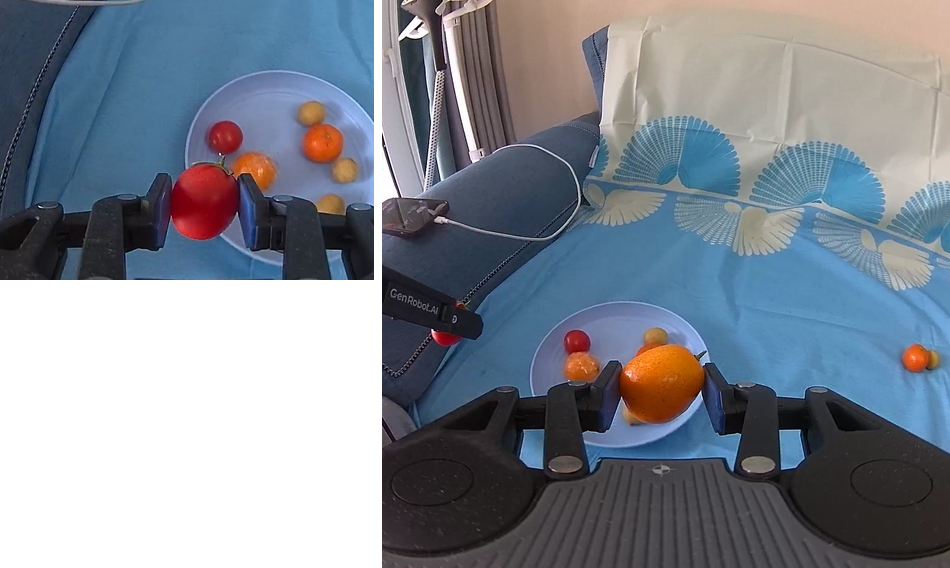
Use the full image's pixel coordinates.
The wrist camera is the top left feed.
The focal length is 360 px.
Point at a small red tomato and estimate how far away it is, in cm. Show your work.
Position in the image: (225, 135)
Edges: (211, 127), (238, 149)
Size in pixels = √((238 - 211)² + (149 - 127)²) = 35 px
True size ≈ 3.1 cm
Distance from the camera = focal length × true size / size in pixels = 360 × 3.1 / 35 = 31.9 cm
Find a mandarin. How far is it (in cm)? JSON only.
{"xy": [323, 142], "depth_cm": 31.5}
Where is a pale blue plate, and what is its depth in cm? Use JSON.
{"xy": [255, 88], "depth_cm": 35.7}
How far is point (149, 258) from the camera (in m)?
0.274
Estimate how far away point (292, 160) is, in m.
0.328
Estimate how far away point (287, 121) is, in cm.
34.9
